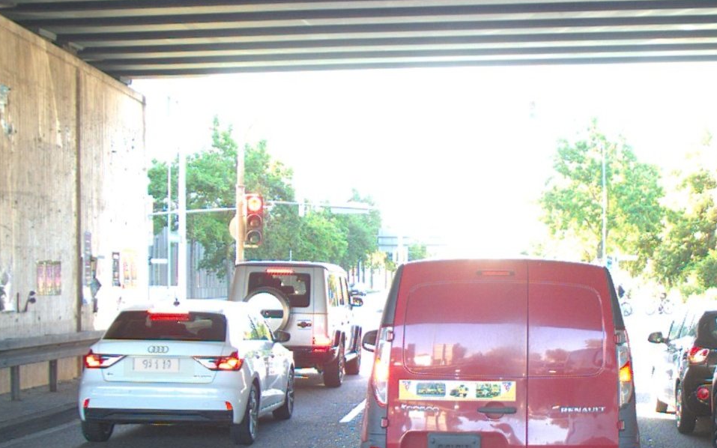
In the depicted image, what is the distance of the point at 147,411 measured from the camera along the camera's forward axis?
12.1 meters

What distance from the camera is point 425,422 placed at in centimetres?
720

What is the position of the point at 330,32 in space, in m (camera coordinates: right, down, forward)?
(-0.40, -2.78, 18.91)

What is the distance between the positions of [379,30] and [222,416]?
27.1 feet

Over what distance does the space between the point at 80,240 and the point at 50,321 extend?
1805 millimetres

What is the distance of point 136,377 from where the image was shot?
12.2 meters

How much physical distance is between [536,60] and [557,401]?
541 inches

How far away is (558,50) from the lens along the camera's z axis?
788 inches

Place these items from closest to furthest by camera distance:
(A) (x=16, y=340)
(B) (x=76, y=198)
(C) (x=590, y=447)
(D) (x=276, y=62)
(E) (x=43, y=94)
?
1. (C) (x=590, y=447)
2. (A) (x=16, y=340)
3. (E) (x=43, y=94)
4. (B) (x=76, y=198)
5. (D) (x=276, y=62)

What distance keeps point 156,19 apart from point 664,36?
767 centimetres

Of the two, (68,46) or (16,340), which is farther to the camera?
(68,46)

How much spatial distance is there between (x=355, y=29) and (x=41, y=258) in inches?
221

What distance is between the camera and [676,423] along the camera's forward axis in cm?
1456

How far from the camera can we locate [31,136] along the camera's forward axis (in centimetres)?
1737

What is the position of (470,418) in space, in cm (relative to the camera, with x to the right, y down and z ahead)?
(67, 111, 715)

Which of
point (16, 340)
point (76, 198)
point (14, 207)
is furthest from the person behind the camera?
point (76, 198)

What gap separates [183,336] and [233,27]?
713 cm

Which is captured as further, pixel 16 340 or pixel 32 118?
pixel 32 118

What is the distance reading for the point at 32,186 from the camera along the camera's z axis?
17.4 metres

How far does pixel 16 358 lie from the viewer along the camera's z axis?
47.0 ft

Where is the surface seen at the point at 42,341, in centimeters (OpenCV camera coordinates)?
(-380, 137, 1509)

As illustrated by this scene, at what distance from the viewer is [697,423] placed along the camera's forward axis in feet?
44.5

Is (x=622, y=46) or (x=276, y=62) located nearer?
(x=622, y=46)
